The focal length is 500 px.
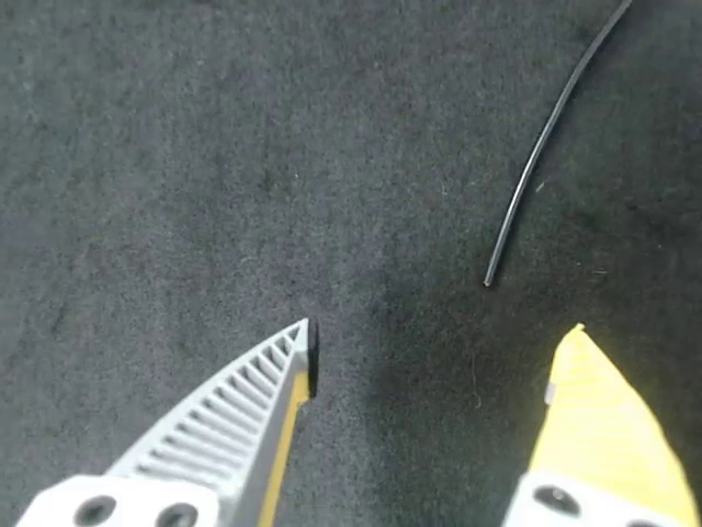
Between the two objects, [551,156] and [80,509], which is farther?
[551,156]

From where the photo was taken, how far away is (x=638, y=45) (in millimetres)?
148

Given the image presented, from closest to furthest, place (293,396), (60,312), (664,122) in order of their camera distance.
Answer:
(293,396), (664,122), (60,312)

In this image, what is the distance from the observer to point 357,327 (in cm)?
15.3

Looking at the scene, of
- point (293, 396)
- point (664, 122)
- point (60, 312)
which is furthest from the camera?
point (60, 312)

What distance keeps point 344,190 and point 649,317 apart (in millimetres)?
96

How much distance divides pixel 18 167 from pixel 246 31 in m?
0.091

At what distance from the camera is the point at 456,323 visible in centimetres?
15.0

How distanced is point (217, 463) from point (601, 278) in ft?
0.389

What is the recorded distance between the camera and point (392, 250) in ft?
0.503

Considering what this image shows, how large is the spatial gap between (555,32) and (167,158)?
128 mm

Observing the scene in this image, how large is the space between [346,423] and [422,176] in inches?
3.11

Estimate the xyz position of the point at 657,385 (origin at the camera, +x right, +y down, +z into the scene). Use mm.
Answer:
(90, 36, 142)

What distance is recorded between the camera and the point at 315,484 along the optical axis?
0.499 feet

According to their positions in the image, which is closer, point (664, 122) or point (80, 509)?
point (80, 509)

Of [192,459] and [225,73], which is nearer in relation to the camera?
[192,459]

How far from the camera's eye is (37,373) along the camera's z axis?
0.553ft

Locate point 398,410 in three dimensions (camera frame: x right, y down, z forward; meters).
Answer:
(0.018, 0.045, 0.150)

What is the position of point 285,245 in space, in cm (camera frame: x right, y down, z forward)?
(-1.7, -0.4, 15.8)

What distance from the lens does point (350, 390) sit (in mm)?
153

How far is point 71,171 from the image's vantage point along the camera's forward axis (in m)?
0.169

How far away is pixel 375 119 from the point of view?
0.513 feet

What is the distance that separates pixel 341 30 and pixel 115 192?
9.1cm
